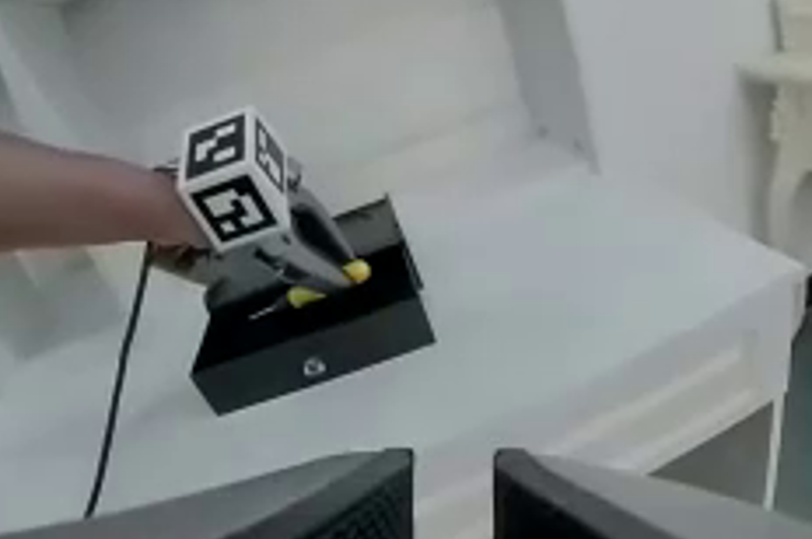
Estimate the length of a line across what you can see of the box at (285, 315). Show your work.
Actual size: about 24.2 cm
Edges: (202, 347), (415, 267)
Apparent size = sqrt((415 - 202)^2 + (347 - 267)^2) = 228 px
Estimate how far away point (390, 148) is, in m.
0.891
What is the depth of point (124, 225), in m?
0.355
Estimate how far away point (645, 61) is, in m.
0.987
